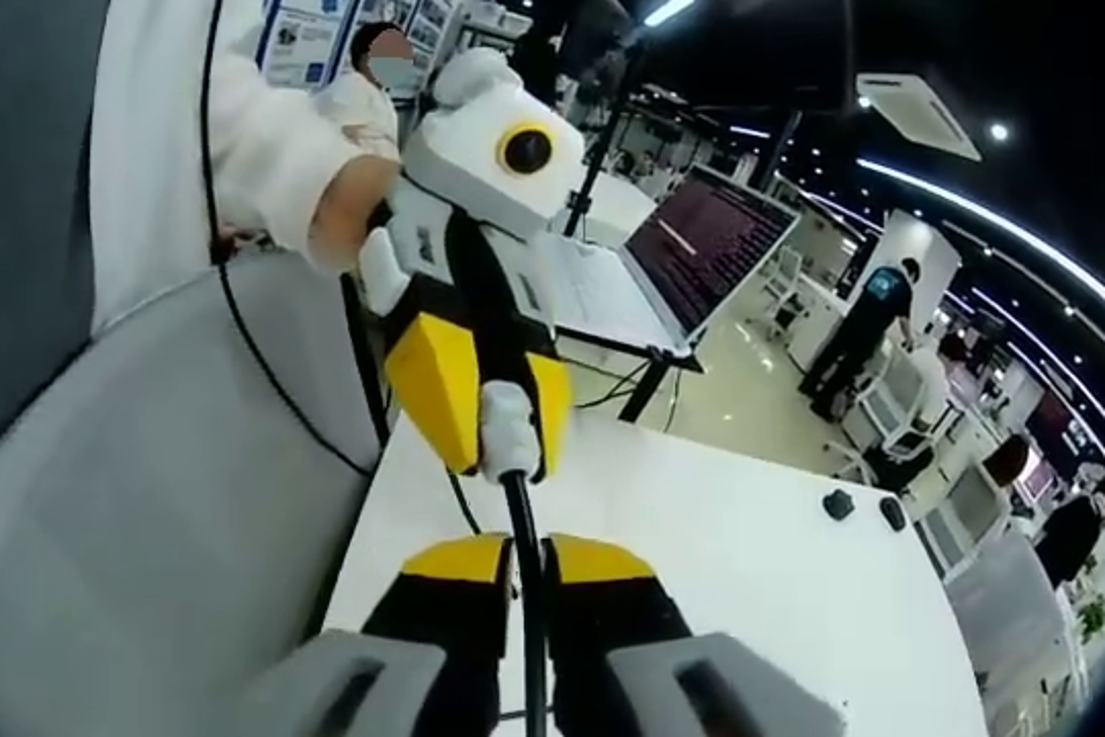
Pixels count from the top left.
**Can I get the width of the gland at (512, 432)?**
0.017 m.

